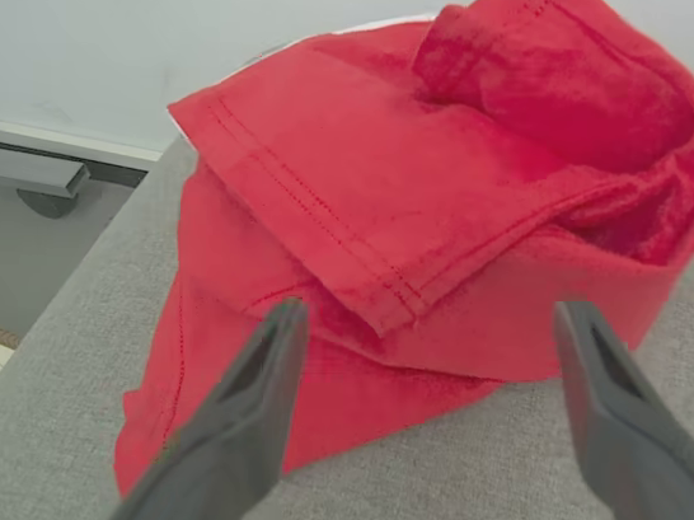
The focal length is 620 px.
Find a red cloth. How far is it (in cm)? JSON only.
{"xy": [467, 164], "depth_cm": 17.1}
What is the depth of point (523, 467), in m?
0.217
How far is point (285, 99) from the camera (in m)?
0.201
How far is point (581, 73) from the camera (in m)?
0.164
